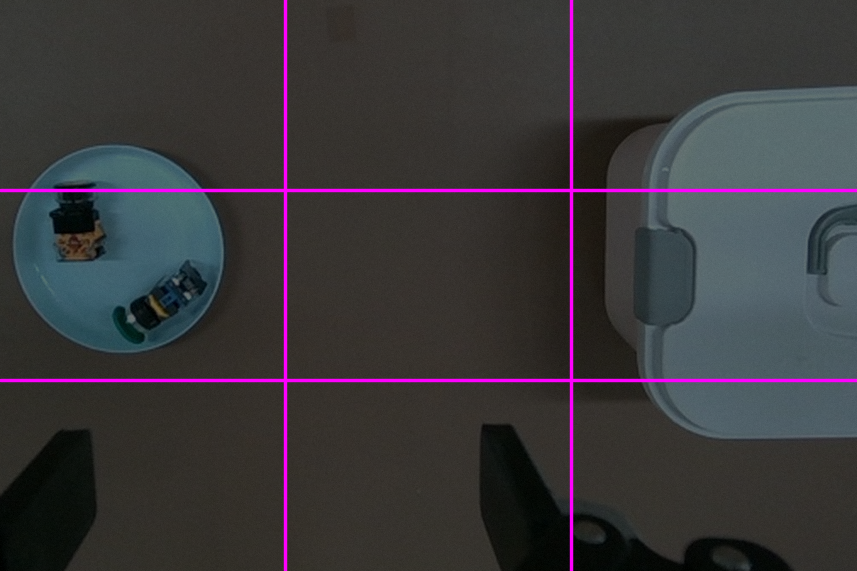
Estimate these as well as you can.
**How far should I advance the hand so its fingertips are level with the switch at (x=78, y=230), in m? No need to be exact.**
Roughly 0.40 m

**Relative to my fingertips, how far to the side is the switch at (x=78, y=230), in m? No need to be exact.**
0.21 m left

